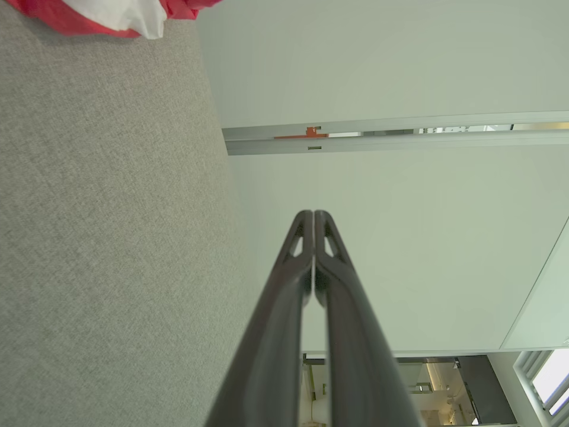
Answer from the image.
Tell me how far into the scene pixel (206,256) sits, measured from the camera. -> About 32 centimeters.
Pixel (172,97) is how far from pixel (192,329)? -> About 21 centimeters.
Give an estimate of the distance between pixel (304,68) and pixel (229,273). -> About 48 centimeters.
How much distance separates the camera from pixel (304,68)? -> About 62 centimeters.
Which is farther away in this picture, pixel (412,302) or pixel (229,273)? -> Pixel (412,302).
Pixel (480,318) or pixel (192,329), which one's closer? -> Pixel (192,329).
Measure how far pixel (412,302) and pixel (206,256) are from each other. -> About 91 centimeters.
